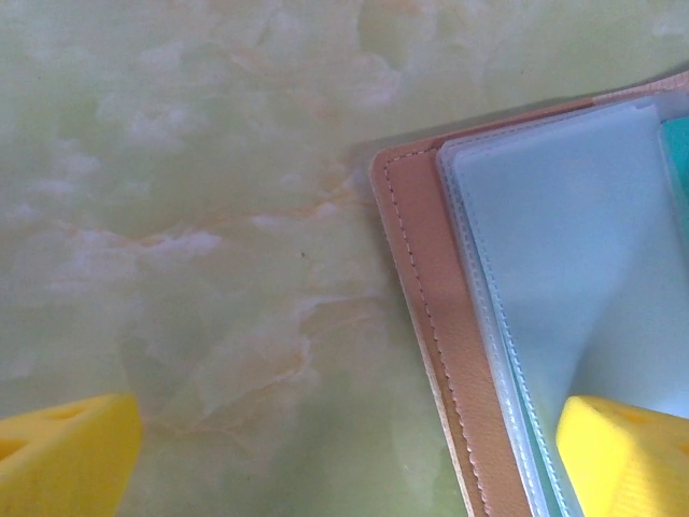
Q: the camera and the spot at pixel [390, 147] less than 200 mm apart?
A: yes
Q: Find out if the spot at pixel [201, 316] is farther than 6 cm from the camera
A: yes
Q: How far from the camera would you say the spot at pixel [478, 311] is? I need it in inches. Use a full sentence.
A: In camera coordinates, the spot at pixel [478, 311] has a depth of 4.0 in.
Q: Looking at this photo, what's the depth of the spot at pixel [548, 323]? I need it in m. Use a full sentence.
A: The camera sees the spot at pixel [548, 323] at a depth of 0.100 m.
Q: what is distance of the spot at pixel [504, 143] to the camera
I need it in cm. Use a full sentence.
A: The distance from the camera to the spot at pixel [504, 143] is 9.8 cm.
